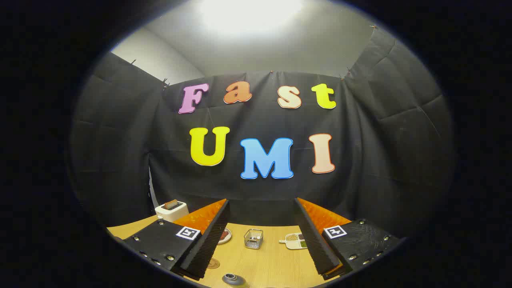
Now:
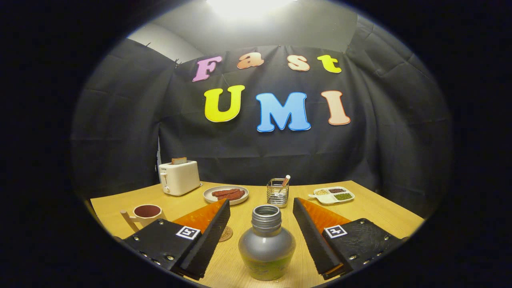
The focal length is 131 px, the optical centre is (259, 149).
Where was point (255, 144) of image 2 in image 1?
[239, 188]
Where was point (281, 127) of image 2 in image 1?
[264, 175]
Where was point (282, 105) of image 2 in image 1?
[266, 152]
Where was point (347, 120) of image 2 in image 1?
[331, 167]
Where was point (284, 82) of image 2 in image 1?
[271, 123]
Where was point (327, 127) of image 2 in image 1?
[310, 175]
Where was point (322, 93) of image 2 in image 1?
[310, 137]
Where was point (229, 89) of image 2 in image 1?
[213, 130]
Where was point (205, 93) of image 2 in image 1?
[191, 131]
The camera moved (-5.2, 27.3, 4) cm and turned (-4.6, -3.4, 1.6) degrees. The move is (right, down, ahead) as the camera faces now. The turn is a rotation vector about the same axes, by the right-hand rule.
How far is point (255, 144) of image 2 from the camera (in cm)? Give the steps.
Same point in image 1: (239, 188)
Lens distortion: too large to triangulate
Estimated depth ≈ 79.7 cm
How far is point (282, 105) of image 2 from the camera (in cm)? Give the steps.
Same point in image 1: (266, 152)
Lens distortion: too large to triangulate
Estimated depth ≈ 78.2 cm
